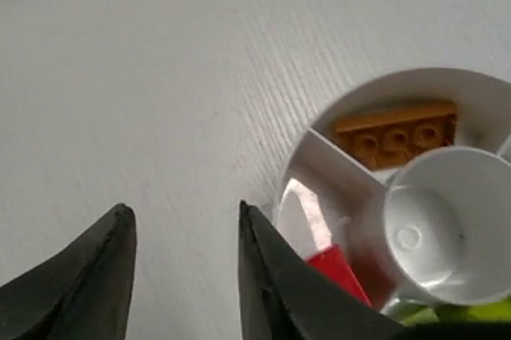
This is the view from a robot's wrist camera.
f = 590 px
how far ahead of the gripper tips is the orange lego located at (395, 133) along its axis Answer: around 125 millimetres
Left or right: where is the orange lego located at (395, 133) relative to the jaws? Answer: right
